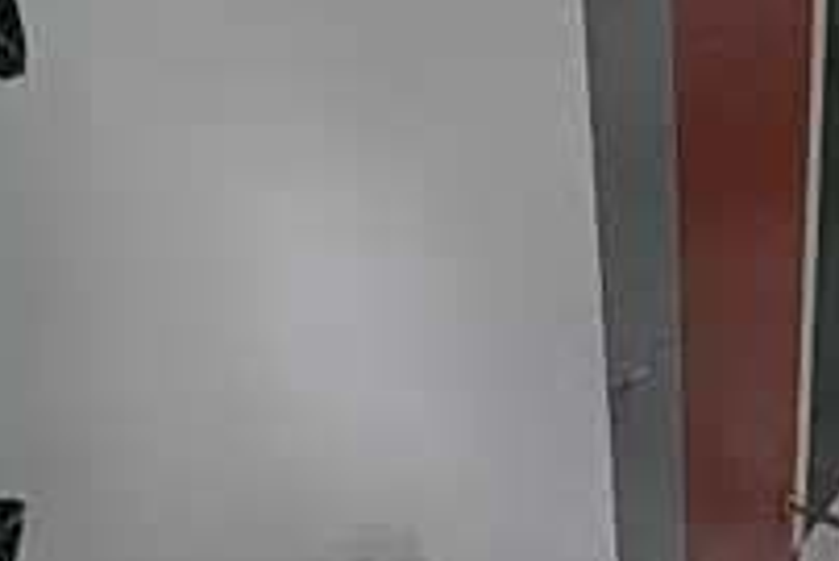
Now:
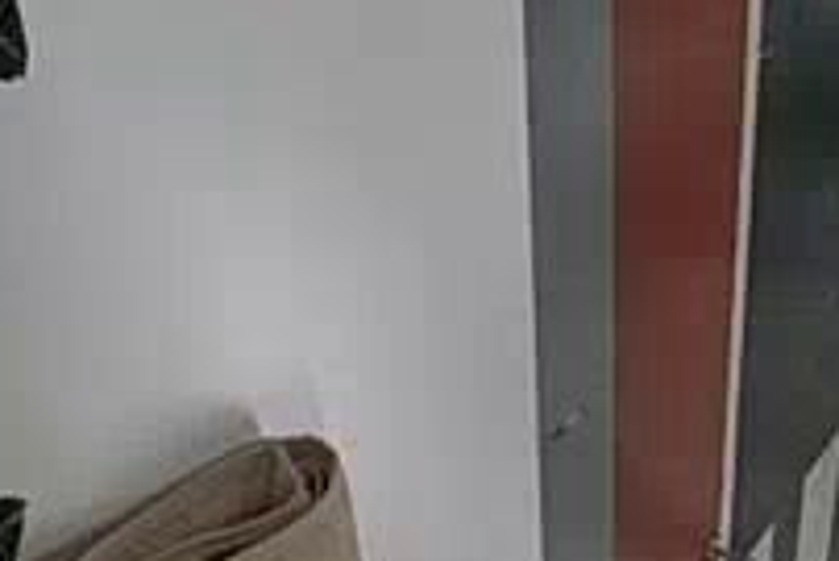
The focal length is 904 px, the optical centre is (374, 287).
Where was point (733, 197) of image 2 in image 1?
[802, 139]
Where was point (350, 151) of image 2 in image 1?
[393, 38]
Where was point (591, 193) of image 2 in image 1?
[653, 138]
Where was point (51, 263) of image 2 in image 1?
[67, 152]
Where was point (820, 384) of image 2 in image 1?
out of view
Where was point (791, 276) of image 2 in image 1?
out of view
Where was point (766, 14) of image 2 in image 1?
out of view
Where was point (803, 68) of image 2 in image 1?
out of view
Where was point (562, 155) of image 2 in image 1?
[621, 99]
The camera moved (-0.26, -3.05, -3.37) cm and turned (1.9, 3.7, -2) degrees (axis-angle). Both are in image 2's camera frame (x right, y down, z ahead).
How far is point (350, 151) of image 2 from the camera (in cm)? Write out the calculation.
In image 1: (393, 38)
Lens distortion: small
With the camera's turn undone = (393, 38) rotated by (-1.9, -3.7, 2) degrees = (343, 70)
Disparity in y = 70 - 151 = -81 px
Pixels from centre = 70 - 287 = -217 px
Depth = (focal length * move down - pixels from centre * move ahead) / disparity = (904 * (-3.05) - (-217) * (-3.37)) / (-81) = (-2757.2 - 731.29) / (-81) = -3488.49 / (-81) = 43.1 cm
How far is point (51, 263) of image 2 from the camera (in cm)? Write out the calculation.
In image 1: (67, 152)
Lens distortion: small
With the camera's turn undone = (67, 152) rotated by (-1.9, -3.7, 2) degrees = (6, 168)
Disparity in y = 168 - 263 = -95 px
Pixels from centre = 168 - 287 = -119 px
Depth = (focal length * move down - pixels from centre * move ahead) / disparity = (904 * (-3.05) - (-119) * (-3.37)) / (-95) = (-2757.2 - 401.03) / (-95) = -3158.23 / (-95) = 33.2 cm
